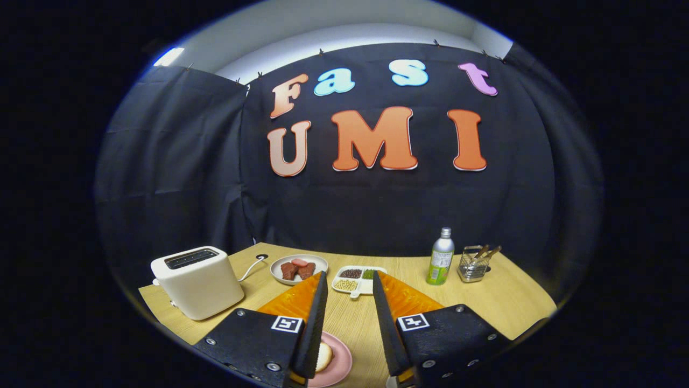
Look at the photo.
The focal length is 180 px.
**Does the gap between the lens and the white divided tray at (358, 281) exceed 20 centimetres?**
yes

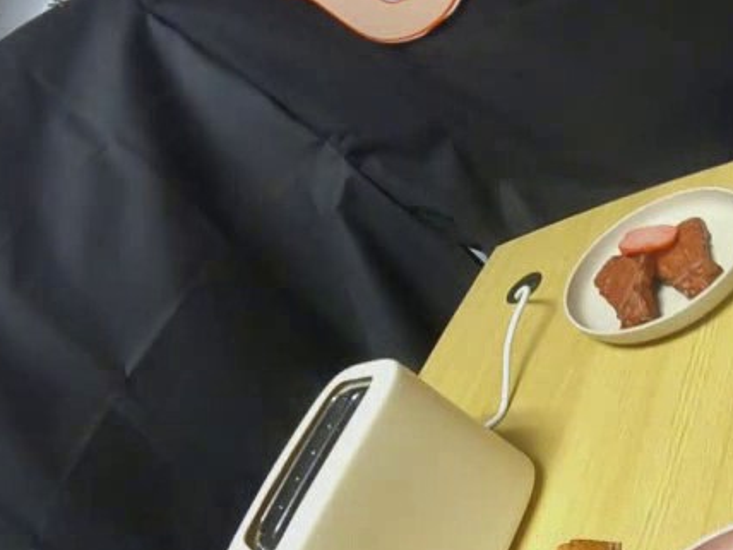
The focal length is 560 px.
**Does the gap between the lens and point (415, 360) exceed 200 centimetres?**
no

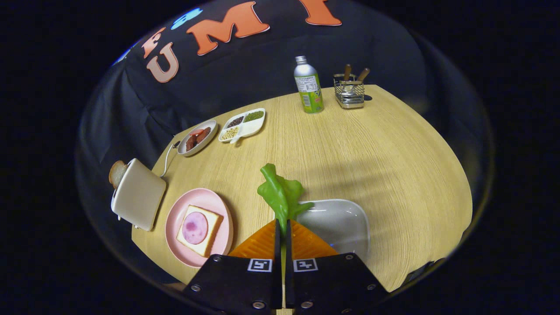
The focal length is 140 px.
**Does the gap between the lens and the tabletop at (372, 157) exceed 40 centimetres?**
no

